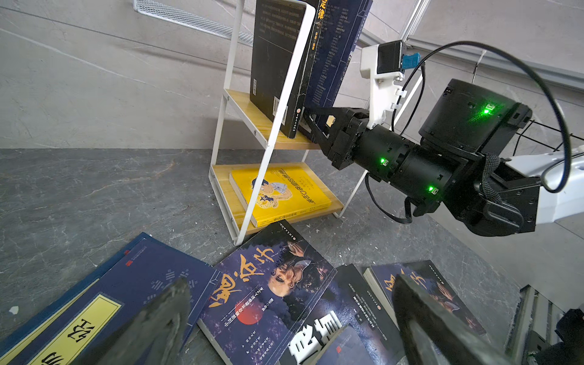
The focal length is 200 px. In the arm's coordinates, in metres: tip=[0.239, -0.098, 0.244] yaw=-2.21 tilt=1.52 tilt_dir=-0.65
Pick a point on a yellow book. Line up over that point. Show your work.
Yellow book: pixel (278, 192)
Where the gripper would land: below the image
Error right in the image ≈ 0.019 m
Error up in the image ≈ 0.326 m
Image right, in the arm's axes = (cos(yaw), sin(yaw)) = (cos(-2.21), sin(-2.21)) = (-0.597, -0.803)
Image up, in the arm's axes = (-sin(yaw), cos(yaw)) = (0.803, -0.597)
Move = error right · image right + error up · image up = 0.019 · (-0.597, -0.803) + 0.326 · (0.803, -0.597) = (0.250, -0.210) m
Goal = tip + move = (0.239, -0.098) + (0.250, -0.210) = (0.489, -0.308) m
Length of the move = √(0.250² + (-0.210)²) = 0.326 m
Lined up before the move (within 0.02 m)? 0.326 ≥ 0.02, so no
